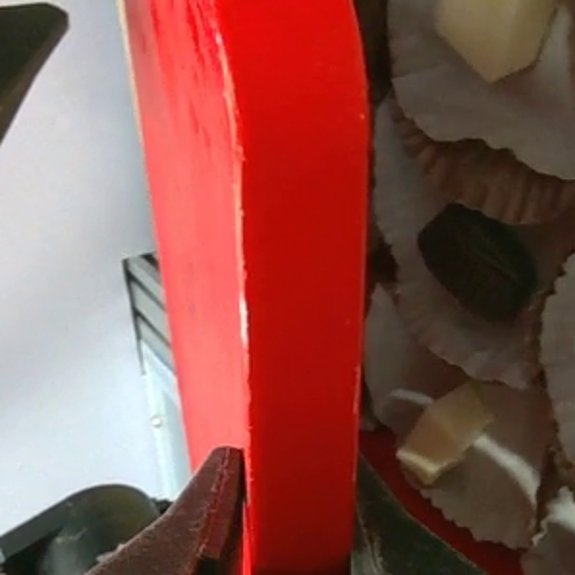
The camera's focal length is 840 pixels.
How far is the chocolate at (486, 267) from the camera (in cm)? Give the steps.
Physical span ≈ 3.6 cm
Edges: (436, 217), (525, 306)
Span in pixels = √((525 − 436)² + (306 − 217)²) = 126 px
Distance = focal length × physical span / span in pixels = 840 × 3.6 / 126 = 24.0 cm
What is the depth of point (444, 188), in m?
0.233
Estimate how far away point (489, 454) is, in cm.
27.5
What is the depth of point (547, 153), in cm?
20.2
